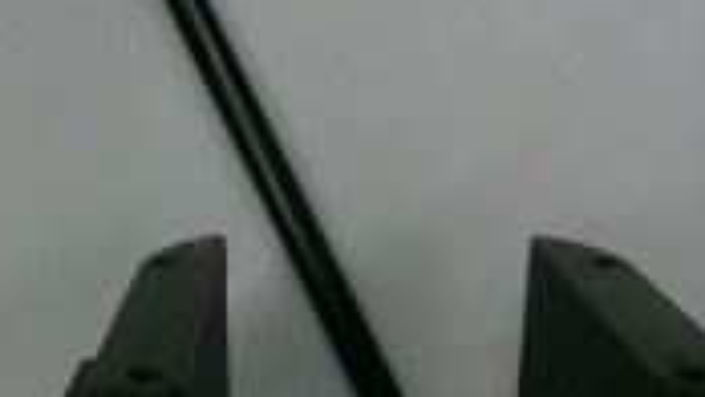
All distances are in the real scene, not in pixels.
The distance separating the point at (180, 151) and the point at (670, 123) is roughly 6.9 cm.
The point at (585, 111) sits 12.5 cm from the camera.
The point at (585, 111) and the point at (411, 78) are 2.5 cm apart.
